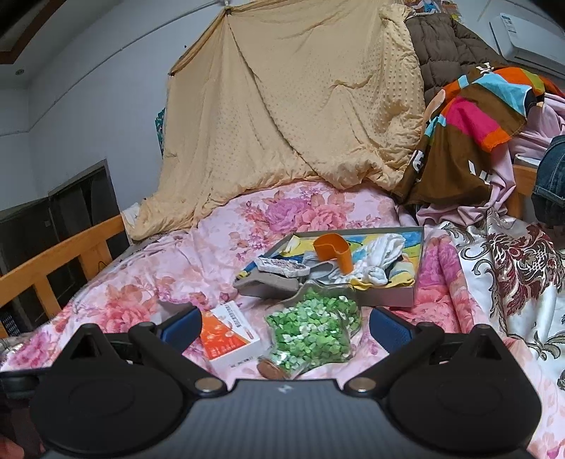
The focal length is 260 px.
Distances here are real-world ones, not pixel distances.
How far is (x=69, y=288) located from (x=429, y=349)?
252.0cm

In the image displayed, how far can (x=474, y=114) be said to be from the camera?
41.2cm

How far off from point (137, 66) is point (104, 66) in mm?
359

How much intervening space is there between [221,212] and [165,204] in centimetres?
29.0

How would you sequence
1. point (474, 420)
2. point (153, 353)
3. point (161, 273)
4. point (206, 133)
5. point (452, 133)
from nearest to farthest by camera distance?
1. point (474, 420)
2. point (153, 353)
3. point (452, 133)
4. point (161, 273)
5. point (206, 133)

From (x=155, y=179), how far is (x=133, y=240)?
0.741m

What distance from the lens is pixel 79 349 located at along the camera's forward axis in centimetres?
6.1

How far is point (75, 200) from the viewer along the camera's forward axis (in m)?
1.646

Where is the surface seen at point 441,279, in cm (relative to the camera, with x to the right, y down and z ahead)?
(27.0, 6.1, 39.7)

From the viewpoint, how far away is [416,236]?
540 mm

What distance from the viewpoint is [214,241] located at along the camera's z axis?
0.756m

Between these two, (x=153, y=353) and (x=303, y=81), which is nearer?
(x=153, y=353)

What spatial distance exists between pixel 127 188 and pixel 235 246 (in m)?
1.195

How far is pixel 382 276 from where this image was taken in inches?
13.85

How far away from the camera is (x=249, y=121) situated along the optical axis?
0.984 metres

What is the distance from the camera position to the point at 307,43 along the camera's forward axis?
0.950m

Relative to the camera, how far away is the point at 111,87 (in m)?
1.223

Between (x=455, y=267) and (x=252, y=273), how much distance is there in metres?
0.338

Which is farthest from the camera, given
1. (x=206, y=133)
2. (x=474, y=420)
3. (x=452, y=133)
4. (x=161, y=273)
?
(x=206, y=133)

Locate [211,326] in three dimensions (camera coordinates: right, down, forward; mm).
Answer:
(-117, 128, 386)

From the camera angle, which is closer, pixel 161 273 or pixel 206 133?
pixel 161 273

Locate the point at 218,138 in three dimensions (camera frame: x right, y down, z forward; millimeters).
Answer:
(-272, -423, 957)
